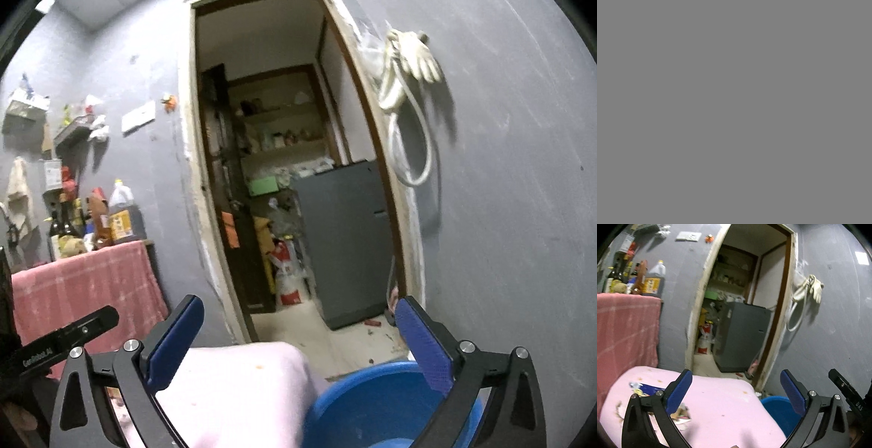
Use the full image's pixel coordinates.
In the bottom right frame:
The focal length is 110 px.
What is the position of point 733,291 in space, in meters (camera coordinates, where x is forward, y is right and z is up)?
(1.891, -0.023, 0.945)

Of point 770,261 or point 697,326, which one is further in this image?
point 770,261

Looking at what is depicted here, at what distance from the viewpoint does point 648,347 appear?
0.40 meters

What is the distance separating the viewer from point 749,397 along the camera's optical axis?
0.29 metres

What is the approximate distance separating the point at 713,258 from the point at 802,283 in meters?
0.72

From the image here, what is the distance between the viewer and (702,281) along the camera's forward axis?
583 mm

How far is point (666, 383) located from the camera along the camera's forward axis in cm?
24.8

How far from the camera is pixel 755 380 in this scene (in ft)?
3.58

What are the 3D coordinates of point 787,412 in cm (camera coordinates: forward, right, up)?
(39.3, 26.6, -36.9)

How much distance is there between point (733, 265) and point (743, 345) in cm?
158.8

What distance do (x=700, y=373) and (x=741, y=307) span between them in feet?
2.86

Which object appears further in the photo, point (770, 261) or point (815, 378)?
point (770, 261)

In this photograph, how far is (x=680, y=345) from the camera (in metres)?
0.66

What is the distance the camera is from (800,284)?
663 mm

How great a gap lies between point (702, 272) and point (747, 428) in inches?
30.98

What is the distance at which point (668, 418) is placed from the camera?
0.134 ft

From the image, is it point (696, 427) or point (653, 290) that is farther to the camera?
point (653, 290)
